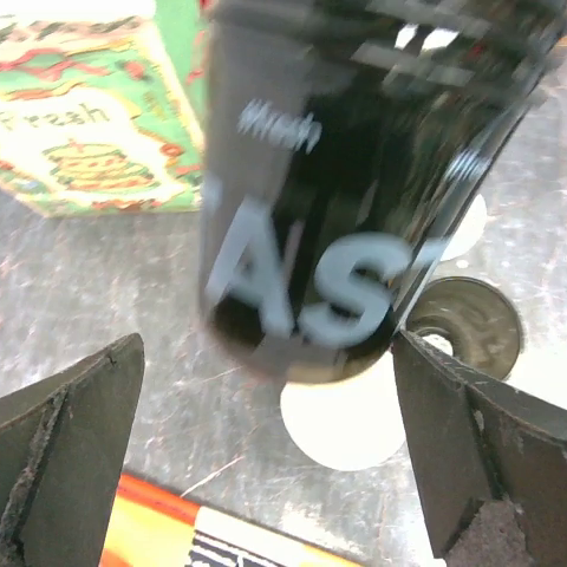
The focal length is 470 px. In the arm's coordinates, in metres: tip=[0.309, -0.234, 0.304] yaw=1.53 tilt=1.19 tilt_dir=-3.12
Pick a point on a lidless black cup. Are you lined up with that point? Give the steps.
Lidless black cup: pixel (358, 124)
Where the gripper would land, going straight down: (267, 343)
Error right in the picture ≈ 0.028 m
Error up in the picture ≈ 0.030 m
Picture right, in the arm's axes = (cos(yaw), sin(yaw)) = (cos(1.53), sin(1.53)) = (0.041, 0.999)
Picture up, in the arm's axes = (-sin(yaw), cos(yaw)) = (-0.999, 0.041)
Move = error right × picture right + error up × picture up = 0.028 × (0.041, 0.999) + 0.030 × (-0.999, 0.041) = (-0.029, 0.029) m
New position = tip + move = (0.309, -0.234) + (-0.029, 0.029) = (0.280, -0.205) m
Length of the move = √((-0.029)² + 0.029²) = 0.041 m
Lined up (within 0.02 m)? 0.041 ≥ 0.02, so no
